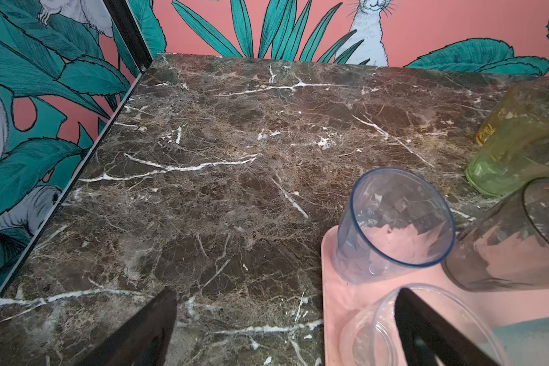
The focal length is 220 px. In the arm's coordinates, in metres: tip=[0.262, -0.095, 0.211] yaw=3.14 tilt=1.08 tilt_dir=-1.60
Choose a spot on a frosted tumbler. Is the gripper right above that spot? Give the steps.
Frosted tumbler: at (390, 209)
Spot straight below the gripper: (272, 328)
Gap right in the picture ≈ 0.117 m
Gap up in the picture ≈ 0.091 m
Picture right, in the arm's axes = (cos(yaw), sin(yaw)) = (cos(3.14), sin(3.14)) = (-1.000, 0.002)
Picture up, in the arm's axes = (-sin(yaw), cos(yaw)) = (-0.002, -1.000)
Move = gap right × picture right + gap up × picture up = 0.117 × (-1.000, 0.002) + 0.091 × (-0.002, -1.000) = (-0.117, -0.091) m
New position = tip + move = (0.262, -0.095) + (-0.117, -0.091) = (0.145, -0.186) m
Length of the move = √((-0.117)² + (-0.091)²) = 0.148 m
Lined up (within 0.02 m)? 0.148 ≥ 0.02, so no
